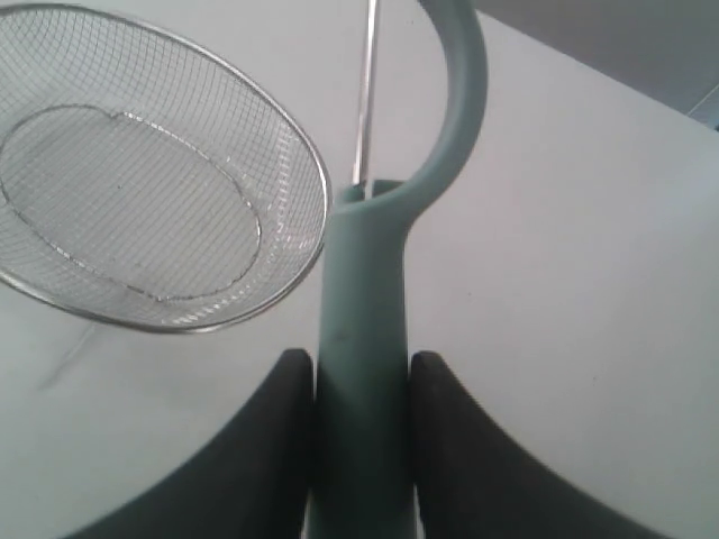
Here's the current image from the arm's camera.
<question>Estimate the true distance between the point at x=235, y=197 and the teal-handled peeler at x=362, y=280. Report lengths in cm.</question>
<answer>36.5cm</answer>
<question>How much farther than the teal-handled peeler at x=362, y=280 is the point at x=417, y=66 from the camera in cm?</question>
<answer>46.8cm</answer>
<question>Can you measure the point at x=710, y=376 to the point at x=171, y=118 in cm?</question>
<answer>49.6cm</answer>
